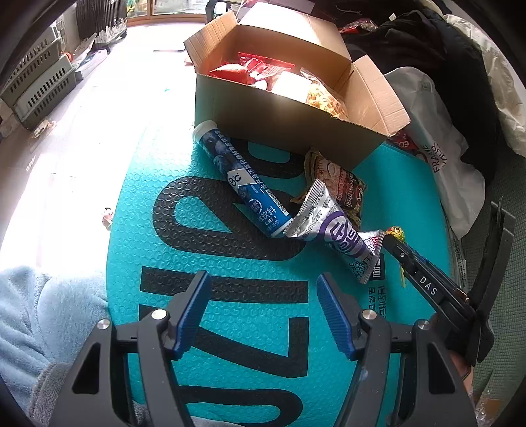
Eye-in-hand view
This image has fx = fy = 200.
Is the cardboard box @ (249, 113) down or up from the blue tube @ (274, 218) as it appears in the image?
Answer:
Up
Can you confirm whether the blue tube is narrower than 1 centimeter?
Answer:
No
